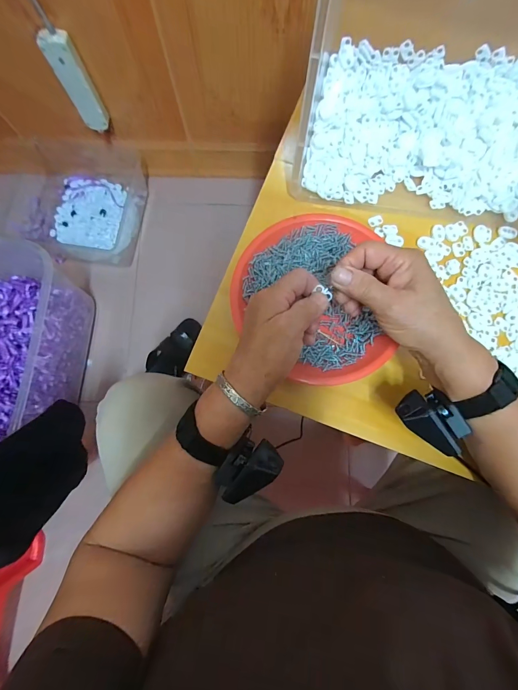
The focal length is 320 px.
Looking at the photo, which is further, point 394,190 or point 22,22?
point 22,22

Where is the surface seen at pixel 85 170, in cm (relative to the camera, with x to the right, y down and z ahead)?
(-52.7, -52.9, 95.9)

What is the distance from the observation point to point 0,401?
0.729 m

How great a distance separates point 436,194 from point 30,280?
927 millimetres

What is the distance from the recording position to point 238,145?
33.66 inches

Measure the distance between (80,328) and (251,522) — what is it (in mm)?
678

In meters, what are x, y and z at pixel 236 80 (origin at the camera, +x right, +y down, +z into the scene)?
(-0.049, -0.573, 0.686)

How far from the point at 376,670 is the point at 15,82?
1.130 metres

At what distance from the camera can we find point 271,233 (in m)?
0.367

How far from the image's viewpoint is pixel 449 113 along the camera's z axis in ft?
1.227

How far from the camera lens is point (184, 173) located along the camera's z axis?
3.326 feet

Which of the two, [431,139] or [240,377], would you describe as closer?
[240,377]

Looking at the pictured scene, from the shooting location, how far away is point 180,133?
82.1 cm

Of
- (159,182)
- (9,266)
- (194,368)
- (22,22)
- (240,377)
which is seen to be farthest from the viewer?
(159,182)

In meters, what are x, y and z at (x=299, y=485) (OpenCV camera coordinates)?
(0.103, 0.354, 0.796)

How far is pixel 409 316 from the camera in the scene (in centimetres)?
25.1

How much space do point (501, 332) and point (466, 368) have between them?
16.1cm

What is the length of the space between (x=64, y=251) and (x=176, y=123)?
1.499 ft

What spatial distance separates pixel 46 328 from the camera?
2.456 ft

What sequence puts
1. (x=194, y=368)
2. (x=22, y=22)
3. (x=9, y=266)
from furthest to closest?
(x=9, y=266) > (x=22, y=22) > (x=194, y=368)

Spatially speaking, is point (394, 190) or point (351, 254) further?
point (394, 190)

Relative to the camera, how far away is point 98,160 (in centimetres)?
92.7

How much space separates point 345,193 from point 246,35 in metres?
0.472
